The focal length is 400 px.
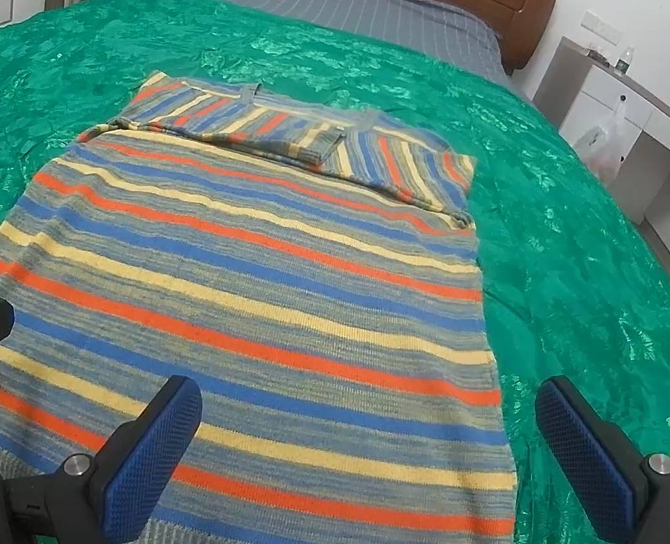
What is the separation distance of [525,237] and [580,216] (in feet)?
0.55

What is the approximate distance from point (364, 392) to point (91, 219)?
213 mm

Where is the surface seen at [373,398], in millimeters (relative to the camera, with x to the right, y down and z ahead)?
(20, 69, 206)

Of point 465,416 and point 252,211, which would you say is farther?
point 252,211

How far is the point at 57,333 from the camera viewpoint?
180mm

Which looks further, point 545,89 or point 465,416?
point 545,89

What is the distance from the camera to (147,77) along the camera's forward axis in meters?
0.42

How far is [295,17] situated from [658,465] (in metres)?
1.35

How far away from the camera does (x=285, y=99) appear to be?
1.537ft

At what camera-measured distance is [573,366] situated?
26.0cm

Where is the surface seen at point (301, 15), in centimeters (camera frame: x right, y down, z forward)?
(-12.8, -86.2, 112.6)

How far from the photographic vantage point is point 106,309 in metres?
0.20

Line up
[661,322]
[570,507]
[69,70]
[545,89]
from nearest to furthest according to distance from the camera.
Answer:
[570,507], [661,322], [69,70], [545,89]

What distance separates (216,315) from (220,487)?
0.10 meters

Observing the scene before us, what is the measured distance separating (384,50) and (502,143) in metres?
0.52

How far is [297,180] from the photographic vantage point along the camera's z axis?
12.93 inches

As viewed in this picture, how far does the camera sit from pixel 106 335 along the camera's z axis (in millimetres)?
189

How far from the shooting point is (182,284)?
222 mm

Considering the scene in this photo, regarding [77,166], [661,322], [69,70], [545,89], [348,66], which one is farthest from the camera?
[545,89]

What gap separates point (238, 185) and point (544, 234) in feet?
1.07

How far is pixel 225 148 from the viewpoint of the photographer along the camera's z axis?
1.112ft

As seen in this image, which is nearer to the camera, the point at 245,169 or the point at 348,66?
the point at 245,169

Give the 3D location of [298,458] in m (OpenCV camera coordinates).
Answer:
(-0.019, 0.091, 0.177)
